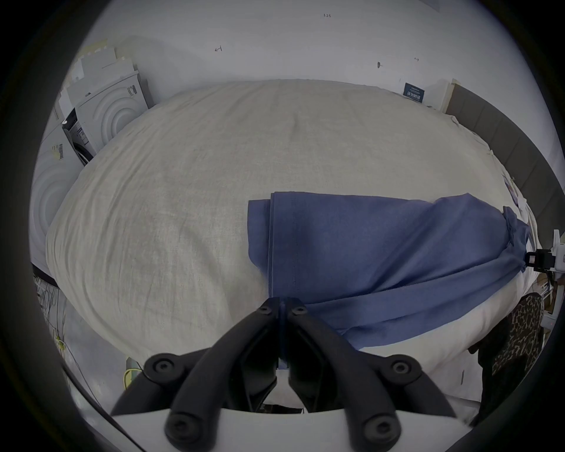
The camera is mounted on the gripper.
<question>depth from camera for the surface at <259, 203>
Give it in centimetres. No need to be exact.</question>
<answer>Approximately 16 cm.</answer>
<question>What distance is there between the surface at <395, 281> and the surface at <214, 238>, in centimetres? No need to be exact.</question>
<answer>Approximately 17 cm.</answer>
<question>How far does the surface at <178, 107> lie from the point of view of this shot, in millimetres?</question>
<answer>Approximately 457 mm.</answer>
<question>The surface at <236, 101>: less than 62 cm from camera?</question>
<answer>Yes.</answer>
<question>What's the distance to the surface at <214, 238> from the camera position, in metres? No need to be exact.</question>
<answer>Approximately 0.15 m.</answer>
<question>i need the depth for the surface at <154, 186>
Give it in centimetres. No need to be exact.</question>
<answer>Approximately 20 cm.</answer>
